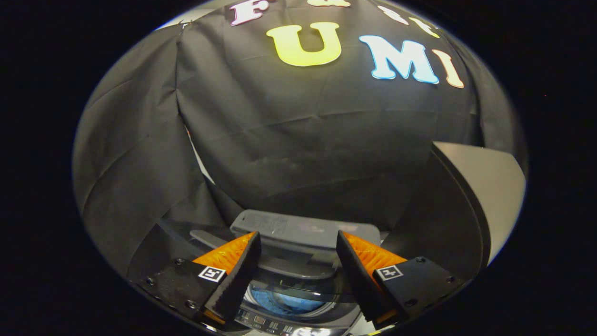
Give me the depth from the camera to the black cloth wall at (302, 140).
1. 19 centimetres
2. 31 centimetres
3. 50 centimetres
3.
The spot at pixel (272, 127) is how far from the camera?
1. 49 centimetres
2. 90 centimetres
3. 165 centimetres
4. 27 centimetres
1.
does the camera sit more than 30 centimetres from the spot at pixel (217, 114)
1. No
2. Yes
2.
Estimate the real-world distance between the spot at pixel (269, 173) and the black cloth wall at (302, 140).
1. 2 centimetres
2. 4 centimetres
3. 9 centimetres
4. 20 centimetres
4.
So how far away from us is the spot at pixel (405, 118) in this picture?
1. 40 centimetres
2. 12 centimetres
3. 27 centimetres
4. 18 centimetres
1.
